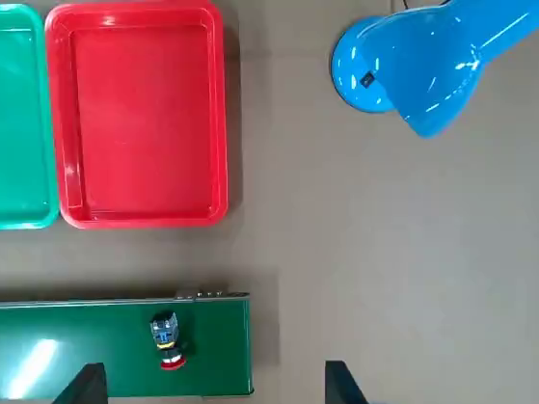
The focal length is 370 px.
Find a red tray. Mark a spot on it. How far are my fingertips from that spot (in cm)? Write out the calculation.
Where the fingertips would meet: pixel (218, 364), depth ~ 15.6 cm
Red tray: pixel (138, 94), depth ~ 58.2 cm
Ahead = object depth - fingertip depth = 58.2 - 15.6 = 42.6 cm
Right of the fingertips ~ -15.0 cm
Down from the fingertips ~ -27.3 cm
Distance = sqrt(ahead**2 + right**2 + down**2) = sqrt(42.6**2 + (-15.0)**2 + (-27.3)**2) = 52.8 cm
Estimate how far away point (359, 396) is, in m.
0.11
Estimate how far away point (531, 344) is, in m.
0.62
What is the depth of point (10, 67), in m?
0.58
